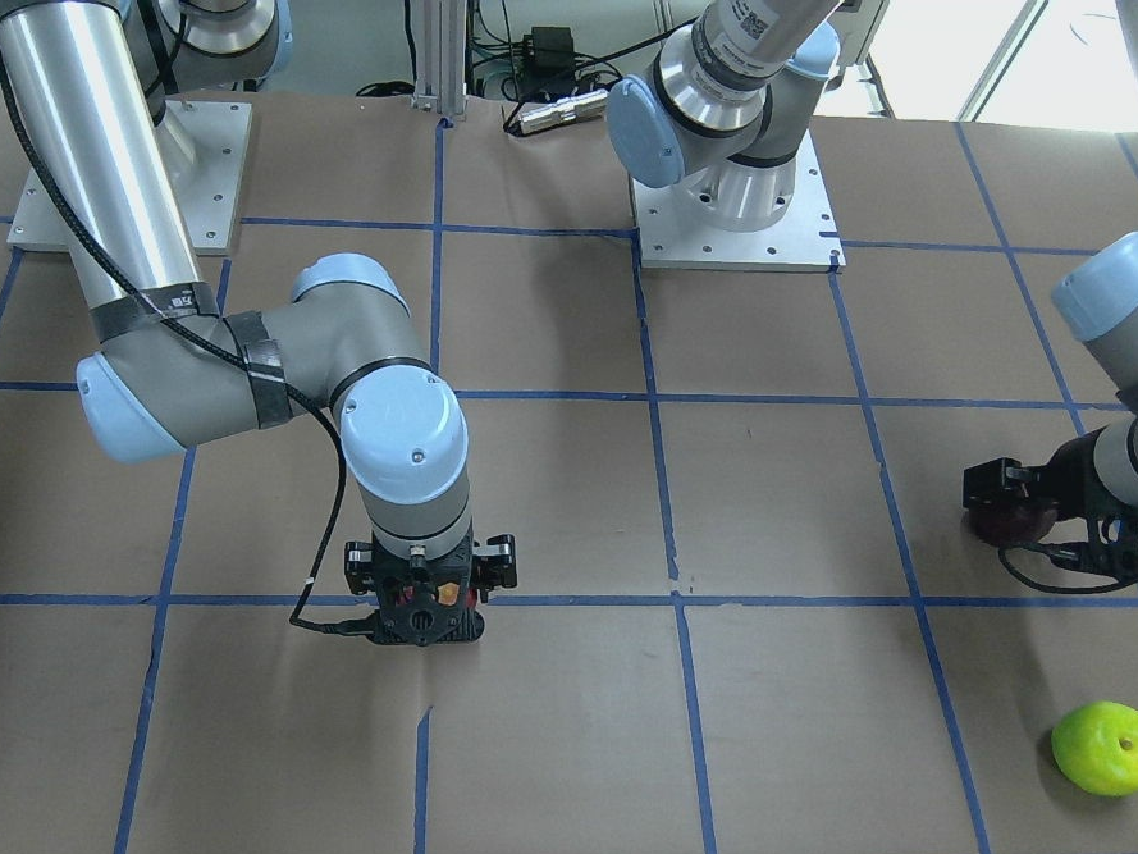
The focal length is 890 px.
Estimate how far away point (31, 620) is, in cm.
82.7
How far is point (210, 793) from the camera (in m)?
0.76
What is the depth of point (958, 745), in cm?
80.5
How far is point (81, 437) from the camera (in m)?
0.92
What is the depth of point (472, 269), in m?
1.06
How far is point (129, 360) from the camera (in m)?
0.57
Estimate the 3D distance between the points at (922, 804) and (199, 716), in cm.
64.0
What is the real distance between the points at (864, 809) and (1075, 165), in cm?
94.9
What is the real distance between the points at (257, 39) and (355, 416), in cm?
59.6
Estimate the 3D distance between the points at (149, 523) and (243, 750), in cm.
25.0
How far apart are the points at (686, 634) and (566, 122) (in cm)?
70.4
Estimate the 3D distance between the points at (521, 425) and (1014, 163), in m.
0.80
